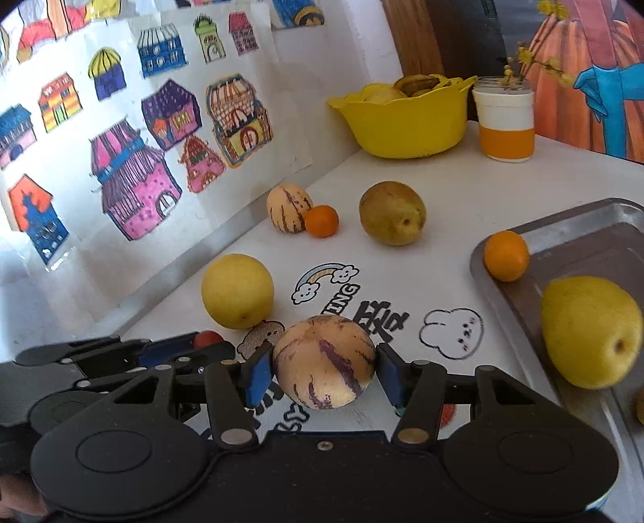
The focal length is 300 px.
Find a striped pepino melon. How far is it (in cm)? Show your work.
Position in the image: (289, 202)
Edge pixels: (280, 230), (295, 185)
Apparent size = √((295 - 280)² + (230 - 185)²) = 47 px
Real size ≈ 5.0 cm
Distance from the camera = focal length × real size / apparent size = 300 × 5.0 / 47 = 31.9 cm
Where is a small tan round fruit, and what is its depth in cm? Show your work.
Position in the image: (392, 211)
Edge pixels: (359, 213), (426, 213)
Apparent size = 426 - 359 = 67 px
Real size ≈ 5.4 cm
Distance from the camera = focal length × real size / apparent size = 300 × 5.4 / 67 = 24.2 cm
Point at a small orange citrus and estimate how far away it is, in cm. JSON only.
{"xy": [506, 256], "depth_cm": 17.0}
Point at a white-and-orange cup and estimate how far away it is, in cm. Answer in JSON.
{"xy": [506, 111], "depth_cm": 26.9}
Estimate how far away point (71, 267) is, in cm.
19.8
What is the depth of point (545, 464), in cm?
3.9
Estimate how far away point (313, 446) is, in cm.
5.4
